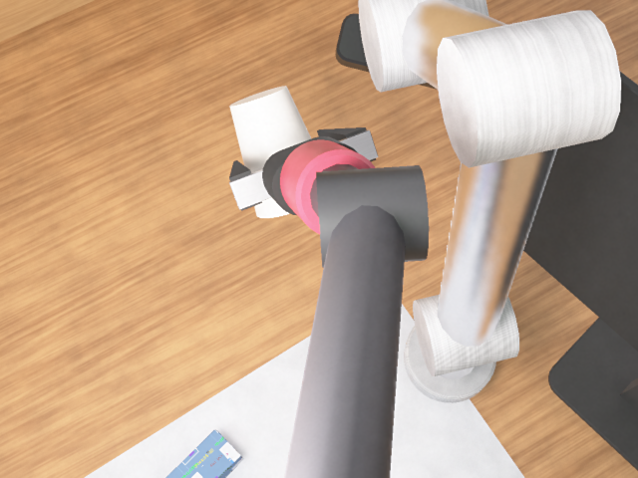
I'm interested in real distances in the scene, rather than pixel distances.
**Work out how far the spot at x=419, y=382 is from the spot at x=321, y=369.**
Approximately 677mm

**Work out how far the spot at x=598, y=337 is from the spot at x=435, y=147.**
Approximately 345mm

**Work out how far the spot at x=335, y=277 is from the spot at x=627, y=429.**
Approximately 744mm

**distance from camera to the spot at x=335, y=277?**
Approximately 375mm

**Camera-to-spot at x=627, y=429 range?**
Approximately 980mm

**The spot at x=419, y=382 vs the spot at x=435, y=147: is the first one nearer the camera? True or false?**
True

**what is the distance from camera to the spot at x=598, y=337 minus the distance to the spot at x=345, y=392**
Approximately 707mm

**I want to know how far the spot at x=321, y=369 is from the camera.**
Approximately 330mm

